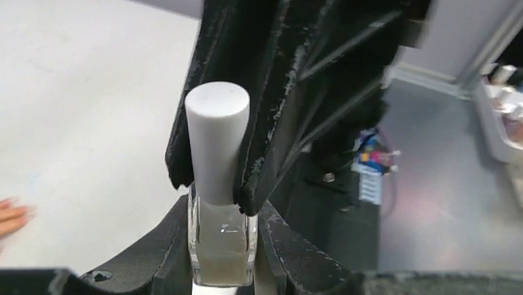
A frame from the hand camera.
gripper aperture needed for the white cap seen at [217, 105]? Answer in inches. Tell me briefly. Around 0.5 inches, I'd say.
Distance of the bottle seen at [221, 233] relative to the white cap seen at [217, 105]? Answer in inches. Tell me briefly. approx 1.7 inches
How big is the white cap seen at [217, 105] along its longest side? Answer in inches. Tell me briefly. Around 1.4 inches long.
